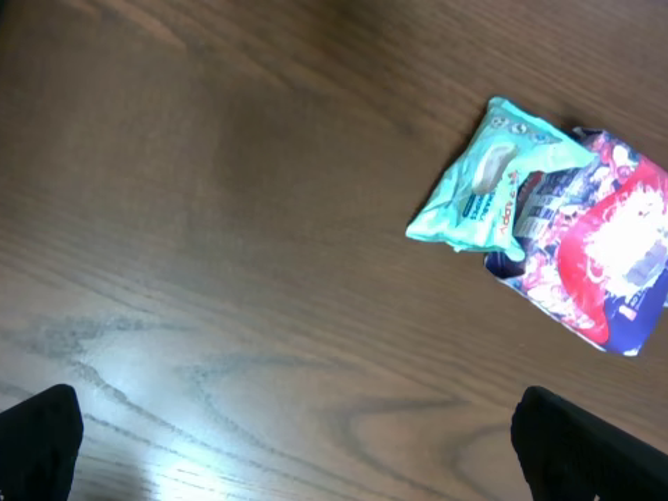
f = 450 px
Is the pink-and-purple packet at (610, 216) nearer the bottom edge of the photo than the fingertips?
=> no
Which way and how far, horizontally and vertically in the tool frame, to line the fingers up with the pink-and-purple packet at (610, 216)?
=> 0.22m to the right and 0.04m down
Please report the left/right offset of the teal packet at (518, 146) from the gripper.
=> 0.15m to the right
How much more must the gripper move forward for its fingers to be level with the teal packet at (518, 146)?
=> about 0.24m
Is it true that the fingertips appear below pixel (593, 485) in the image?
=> no
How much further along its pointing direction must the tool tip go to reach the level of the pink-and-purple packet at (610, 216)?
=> about 0.22m
